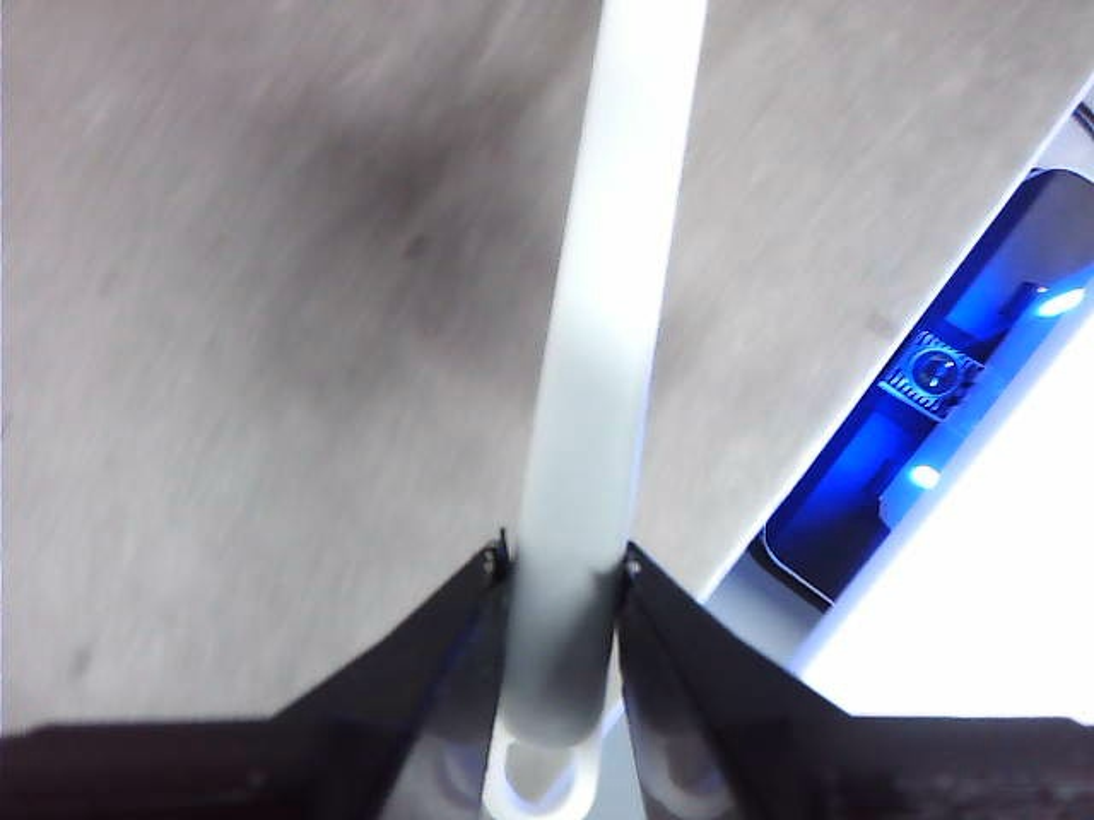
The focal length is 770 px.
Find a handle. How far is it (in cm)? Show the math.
Pixel: (607, 308)
Edge pixels: (538, 401), (645, 416)
Apparent size = √((645 - 538)² + (416 - 401)²) = 108 px
Actual size ≈ 1.6 cm
Depth = focal length × actual size / apparent size = 770 × 1.6 / 108 = 11.4 cm
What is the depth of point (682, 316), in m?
0.26
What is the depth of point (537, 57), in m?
0.27
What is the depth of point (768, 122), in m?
0.25
